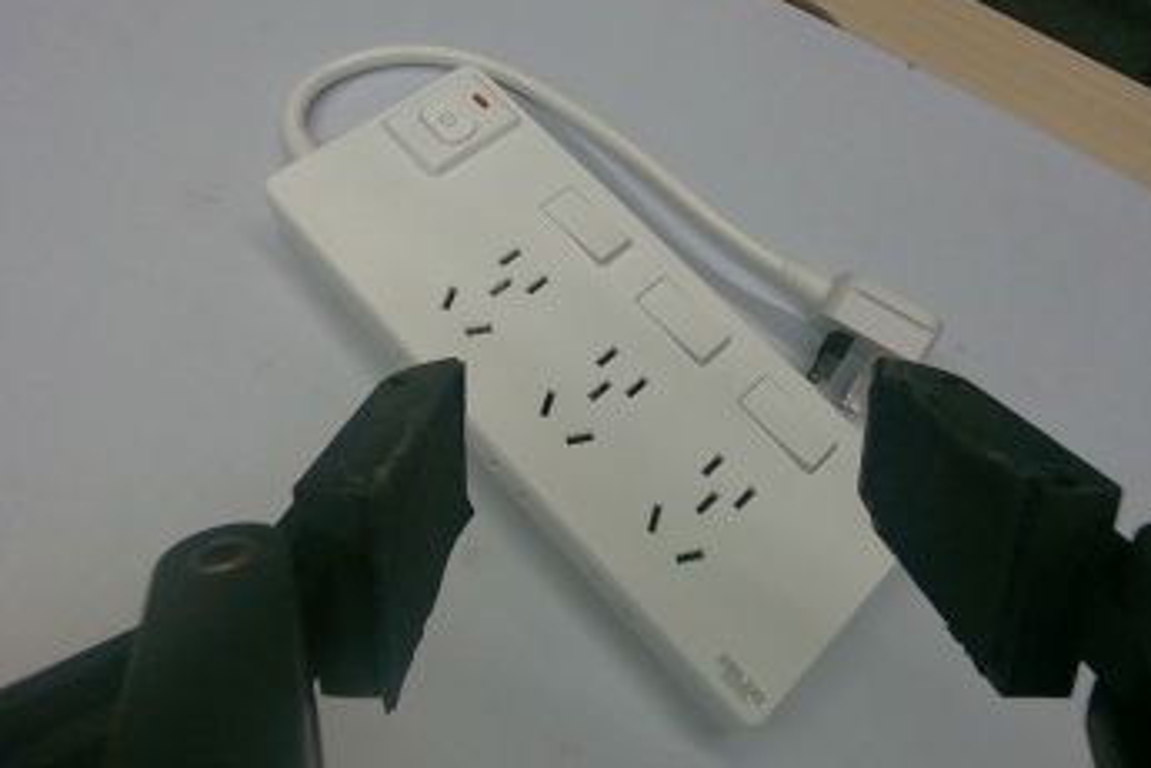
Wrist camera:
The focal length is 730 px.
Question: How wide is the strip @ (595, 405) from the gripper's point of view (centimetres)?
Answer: Approximately 8.8cm.

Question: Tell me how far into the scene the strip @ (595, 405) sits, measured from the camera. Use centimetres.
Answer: Approximately 20.9cm.

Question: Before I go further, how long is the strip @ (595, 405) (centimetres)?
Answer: Approximately 20.9cm.

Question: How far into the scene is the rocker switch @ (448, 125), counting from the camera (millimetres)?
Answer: Approximately 240mm.

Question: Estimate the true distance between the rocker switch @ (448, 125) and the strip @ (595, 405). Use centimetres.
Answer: Approximately 10.8cm.

